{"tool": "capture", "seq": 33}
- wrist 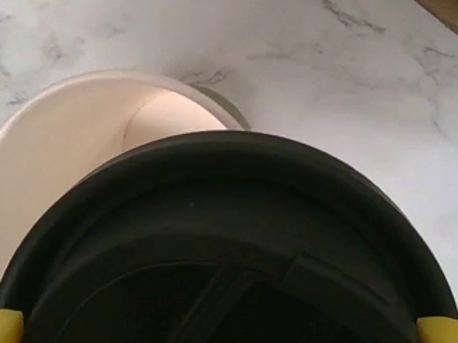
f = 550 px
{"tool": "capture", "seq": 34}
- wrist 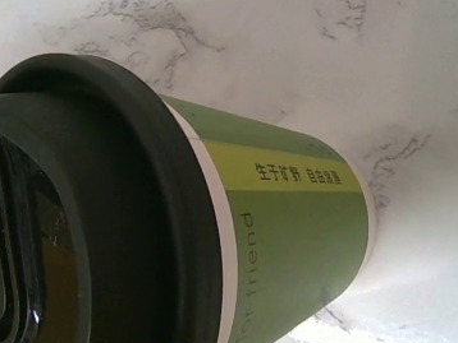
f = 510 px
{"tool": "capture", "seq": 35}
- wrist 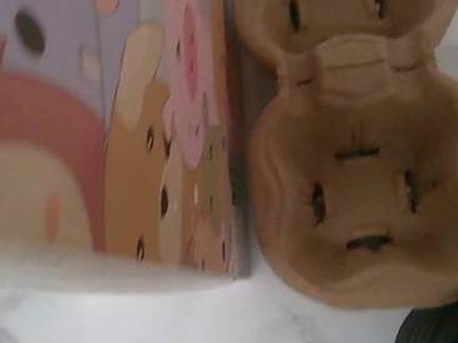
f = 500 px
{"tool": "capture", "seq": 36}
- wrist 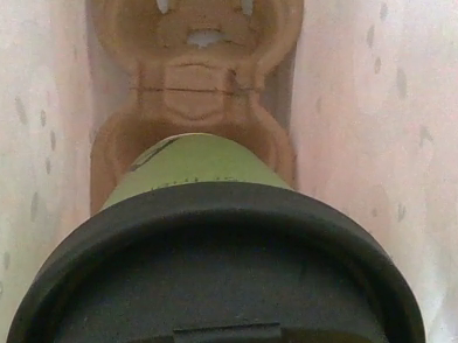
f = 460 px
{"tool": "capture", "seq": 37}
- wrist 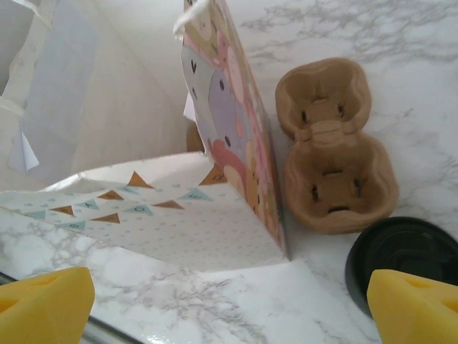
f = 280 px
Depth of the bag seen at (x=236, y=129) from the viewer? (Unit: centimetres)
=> about 15.7 centimetres
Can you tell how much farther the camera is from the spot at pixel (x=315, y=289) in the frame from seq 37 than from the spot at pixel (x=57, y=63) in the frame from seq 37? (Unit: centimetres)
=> about 11.2 centimetres
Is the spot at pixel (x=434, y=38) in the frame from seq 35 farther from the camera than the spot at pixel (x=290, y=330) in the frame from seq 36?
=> yes
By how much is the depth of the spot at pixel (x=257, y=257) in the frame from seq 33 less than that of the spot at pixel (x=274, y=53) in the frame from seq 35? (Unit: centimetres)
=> 16.6 centimetres
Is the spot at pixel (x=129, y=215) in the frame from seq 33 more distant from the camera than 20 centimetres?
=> no
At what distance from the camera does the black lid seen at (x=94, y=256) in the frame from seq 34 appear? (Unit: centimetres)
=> about 8.1 centimetres
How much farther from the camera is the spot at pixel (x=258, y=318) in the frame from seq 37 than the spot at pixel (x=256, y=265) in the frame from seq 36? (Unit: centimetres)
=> 23.9 centimetres
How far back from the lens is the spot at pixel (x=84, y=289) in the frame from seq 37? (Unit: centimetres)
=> about 8.9 centimetres
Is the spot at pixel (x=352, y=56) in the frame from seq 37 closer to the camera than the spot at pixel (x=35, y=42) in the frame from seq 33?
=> no
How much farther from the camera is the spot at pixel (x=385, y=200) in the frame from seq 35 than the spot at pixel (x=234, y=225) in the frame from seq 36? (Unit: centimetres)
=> 17.5 centimetres
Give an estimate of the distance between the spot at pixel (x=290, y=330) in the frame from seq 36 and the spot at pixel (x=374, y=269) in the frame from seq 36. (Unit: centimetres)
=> about 2.5 centimetres
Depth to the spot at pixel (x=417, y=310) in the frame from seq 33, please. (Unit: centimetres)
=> about 9.7 centimetres
